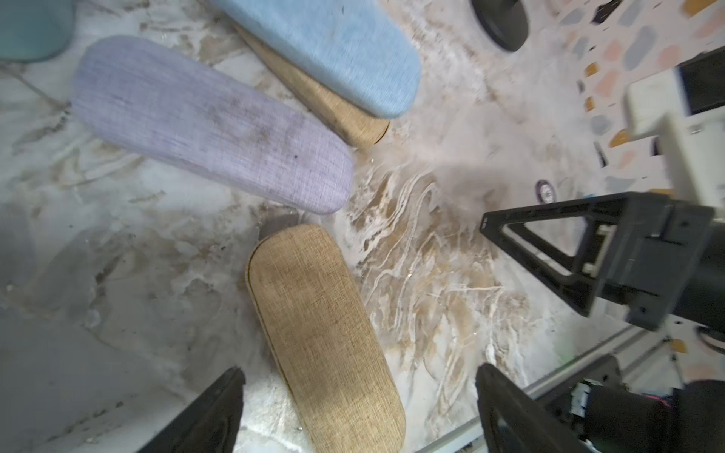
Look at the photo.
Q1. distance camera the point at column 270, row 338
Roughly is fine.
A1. About 15 cm.

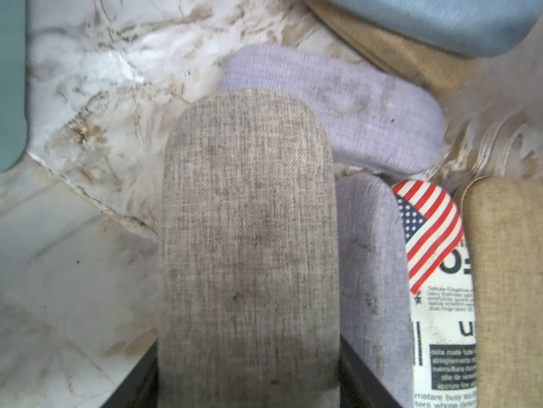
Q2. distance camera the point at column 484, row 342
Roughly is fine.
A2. About 16 cm.

